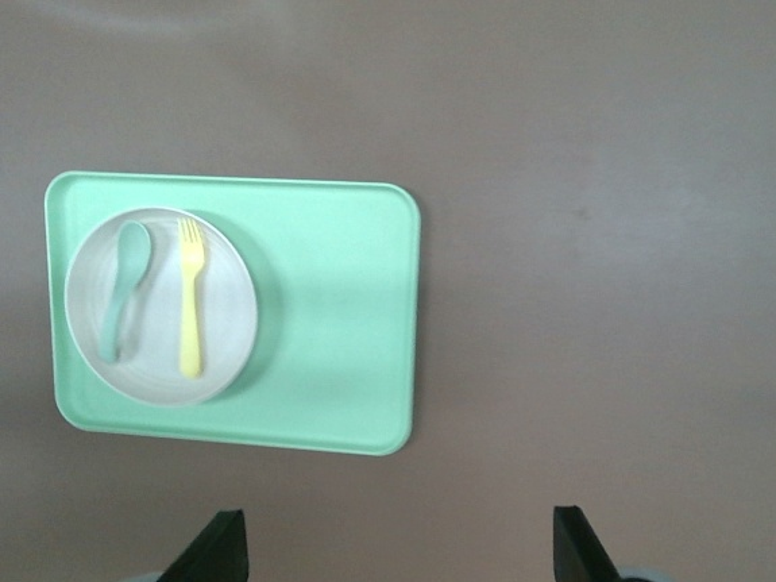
The longest side of the tray is approximately 38.4cm.
The span of the plate at (145, 374) from edge to edge is 20.0cm.
The tray is roughly 26.9cm across.
